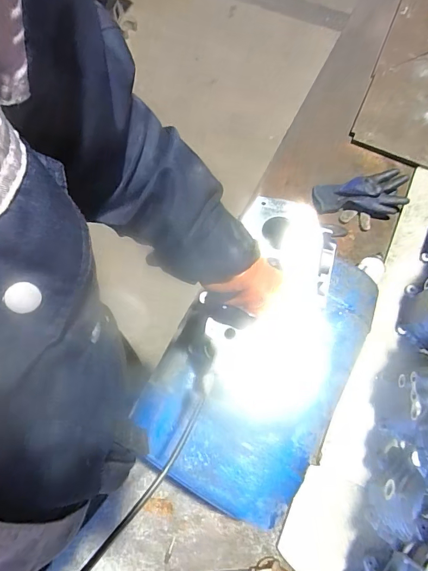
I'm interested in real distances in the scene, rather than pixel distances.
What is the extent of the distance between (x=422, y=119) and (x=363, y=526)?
966mm

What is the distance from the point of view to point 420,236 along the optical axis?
0.920 meters

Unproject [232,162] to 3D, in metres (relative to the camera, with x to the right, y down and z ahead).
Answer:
(0.073, -0.475, 1.489)

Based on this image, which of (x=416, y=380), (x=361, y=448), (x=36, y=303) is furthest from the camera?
(x=361, y=448)

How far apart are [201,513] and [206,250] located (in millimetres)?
606

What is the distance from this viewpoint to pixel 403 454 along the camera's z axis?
738mm

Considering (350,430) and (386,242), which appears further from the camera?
(386,242)

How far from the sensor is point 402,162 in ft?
3.212

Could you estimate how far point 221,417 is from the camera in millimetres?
581

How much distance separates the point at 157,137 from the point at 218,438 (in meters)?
0.436

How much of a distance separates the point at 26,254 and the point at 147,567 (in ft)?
2.539

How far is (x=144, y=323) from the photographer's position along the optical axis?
726mm

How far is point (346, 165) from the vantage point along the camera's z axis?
3.315 feet

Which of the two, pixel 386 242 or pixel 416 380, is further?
pixel 386 242

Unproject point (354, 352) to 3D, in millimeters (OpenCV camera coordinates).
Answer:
(229, 109, 626)

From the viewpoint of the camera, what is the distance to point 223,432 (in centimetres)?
57.5

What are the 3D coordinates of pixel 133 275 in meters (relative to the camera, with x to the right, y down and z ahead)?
(-0.142, -0.018, 0.674)

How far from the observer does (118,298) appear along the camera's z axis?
70.2 centimetres

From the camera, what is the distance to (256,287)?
0.394m

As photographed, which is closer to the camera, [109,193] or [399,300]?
[109,193]

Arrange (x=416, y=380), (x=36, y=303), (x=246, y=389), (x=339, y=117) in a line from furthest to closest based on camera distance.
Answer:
(x=339, y=117) → (x=416, y=380) → (x=246, y=389) → (x=36, y=303)

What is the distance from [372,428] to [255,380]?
0.359m

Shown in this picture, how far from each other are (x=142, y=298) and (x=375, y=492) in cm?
57.2
